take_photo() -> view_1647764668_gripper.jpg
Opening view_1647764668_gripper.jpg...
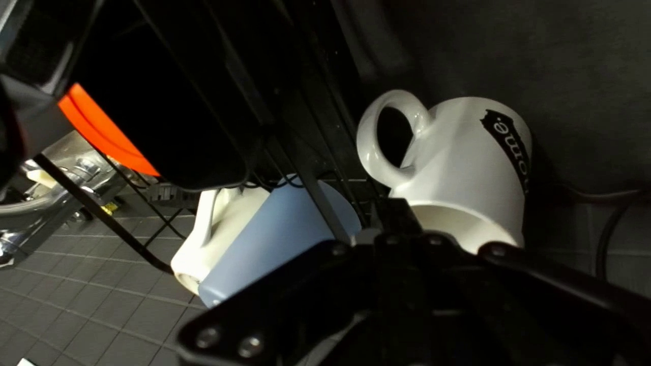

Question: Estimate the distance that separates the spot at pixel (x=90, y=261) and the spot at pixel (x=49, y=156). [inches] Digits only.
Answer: 8.5

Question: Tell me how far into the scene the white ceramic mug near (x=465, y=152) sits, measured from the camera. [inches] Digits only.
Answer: 8.9

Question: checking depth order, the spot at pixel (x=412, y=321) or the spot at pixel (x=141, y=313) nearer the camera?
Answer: spot at pixel (x=412, y=321)

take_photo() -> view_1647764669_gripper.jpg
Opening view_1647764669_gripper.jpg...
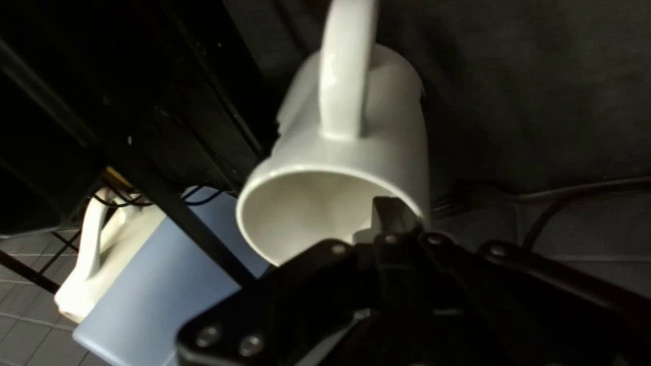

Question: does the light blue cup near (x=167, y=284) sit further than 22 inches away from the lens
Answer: No

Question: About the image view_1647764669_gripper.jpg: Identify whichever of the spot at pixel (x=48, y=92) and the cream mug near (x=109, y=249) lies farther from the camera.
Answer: cream mug near (x=109, y=249)

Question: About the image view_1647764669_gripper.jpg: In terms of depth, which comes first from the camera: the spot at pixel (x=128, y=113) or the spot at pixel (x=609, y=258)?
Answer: spot at pixel (x=128, y=113)

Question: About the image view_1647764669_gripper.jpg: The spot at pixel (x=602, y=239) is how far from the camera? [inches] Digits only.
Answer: 8.8

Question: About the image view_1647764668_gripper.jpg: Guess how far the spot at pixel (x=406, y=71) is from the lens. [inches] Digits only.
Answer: 10.9

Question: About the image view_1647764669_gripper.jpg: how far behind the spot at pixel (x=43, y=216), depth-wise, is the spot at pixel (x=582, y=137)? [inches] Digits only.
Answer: 3.1

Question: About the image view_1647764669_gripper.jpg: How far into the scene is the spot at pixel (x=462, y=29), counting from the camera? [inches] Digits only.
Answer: 7.6

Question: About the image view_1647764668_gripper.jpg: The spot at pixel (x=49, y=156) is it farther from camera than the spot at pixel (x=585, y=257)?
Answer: Yes

